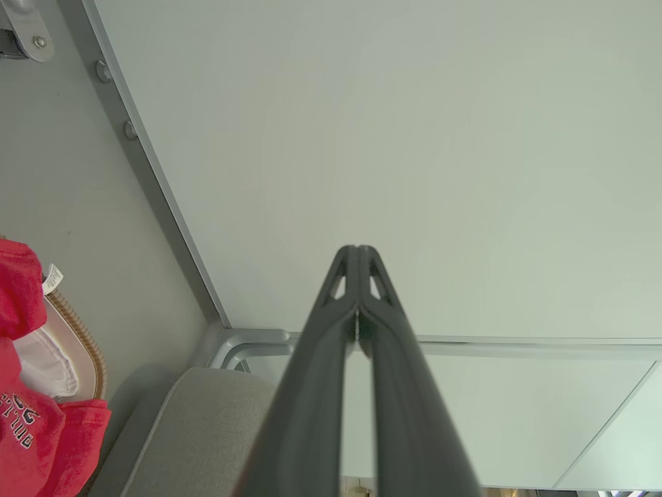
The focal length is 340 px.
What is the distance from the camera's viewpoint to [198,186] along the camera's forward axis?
2.123 ft

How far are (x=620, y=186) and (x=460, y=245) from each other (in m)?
0.276

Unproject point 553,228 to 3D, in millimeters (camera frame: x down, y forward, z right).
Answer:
(-37, 586, 405)

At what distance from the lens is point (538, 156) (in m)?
0.512

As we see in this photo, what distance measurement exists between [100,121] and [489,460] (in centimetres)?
151.9

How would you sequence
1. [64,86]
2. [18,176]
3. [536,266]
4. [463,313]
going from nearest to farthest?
1. [18,176]
2. [64,86]
3. [536,266]
4. [463,313]

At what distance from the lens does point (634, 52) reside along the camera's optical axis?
0.403 metres

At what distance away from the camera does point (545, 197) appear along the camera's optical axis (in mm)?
551

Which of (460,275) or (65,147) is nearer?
(65,147)

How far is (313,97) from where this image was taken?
518 millimetres

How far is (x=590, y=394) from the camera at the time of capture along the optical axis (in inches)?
34.53

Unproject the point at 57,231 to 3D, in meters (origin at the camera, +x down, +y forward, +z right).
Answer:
(-0.026, 0.516, -0.414)

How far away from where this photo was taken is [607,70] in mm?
421

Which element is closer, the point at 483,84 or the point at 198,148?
the point at 483,84

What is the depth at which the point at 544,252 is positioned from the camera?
2.041ft

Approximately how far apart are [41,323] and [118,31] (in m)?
0.428

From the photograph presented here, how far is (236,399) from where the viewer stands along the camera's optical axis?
0.628 metres

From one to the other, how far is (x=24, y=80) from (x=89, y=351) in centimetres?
38.6

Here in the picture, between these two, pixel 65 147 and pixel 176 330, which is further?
pixel 176 330

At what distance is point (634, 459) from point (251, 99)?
5.000 feet

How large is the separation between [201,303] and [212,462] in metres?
0.440

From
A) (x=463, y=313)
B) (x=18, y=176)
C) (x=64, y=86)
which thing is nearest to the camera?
(x=18, y=176)

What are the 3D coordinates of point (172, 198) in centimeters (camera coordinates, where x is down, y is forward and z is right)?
(-9.9, 67.3, -31.1)
